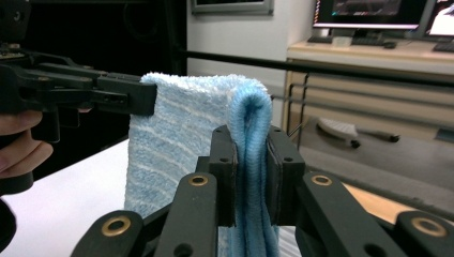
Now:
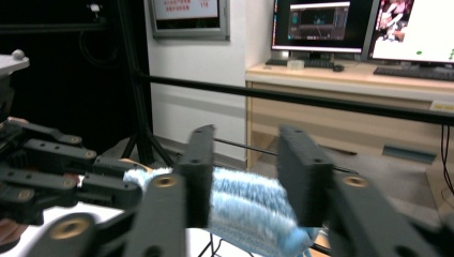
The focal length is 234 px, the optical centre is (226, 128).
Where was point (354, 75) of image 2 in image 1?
[409, 52]
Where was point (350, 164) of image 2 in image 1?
[389, 151]
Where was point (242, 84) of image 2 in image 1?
[283, 59]
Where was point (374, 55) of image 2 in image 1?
[431, 31]
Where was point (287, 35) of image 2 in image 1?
[332, 12]
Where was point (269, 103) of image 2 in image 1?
[309, 82]
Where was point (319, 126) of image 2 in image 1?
[363, 107]
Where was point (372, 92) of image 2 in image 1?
[430, 70]
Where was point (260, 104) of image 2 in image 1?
[300, 83]
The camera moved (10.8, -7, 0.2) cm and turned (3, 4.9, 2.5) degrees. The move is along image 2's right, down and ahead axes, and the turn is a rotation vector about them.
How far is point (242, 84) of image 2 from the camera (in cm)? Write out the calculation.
Same point in image 1: (283, 59)
Lens distortion: small
Without the rotation = (283, 59) rotated by (-3, -4.9, -2.5) degrees = (259, 71)
Shift in x = 259 − 242 = 17 px
Pixels from centre = 259 − 226 = 33 px
Depth = (focal length × move right − pixels from centre × move ahead) ÷ shift = (234 × 10.8 − 33 × 0.2) ÷ 17 = (2527.2 − 6.6) ÷ 17 = 2520.6 ÷ 17 = 148.3 cm
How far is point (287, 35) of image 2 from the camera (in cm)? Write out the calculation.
Same point in image 1: (332, 12)
Lens distortion: small
Without the rotation = (332, 12) rotated by (-3, -4.9, -2.5) degrees = (302, 27)
Shift in x = 302 − 287 = 15 px
Pixels from centre = 302 − 226 = 76 px
Depth = (focal length × move right − pixels from centre × move ahead) ÷ shift = (234 × 10.8 − 76 × 0.2) ÷ 15 = (2527.2 − 15.2) ÷ 15 = 2512 ÷ 15 = 167.5 cm
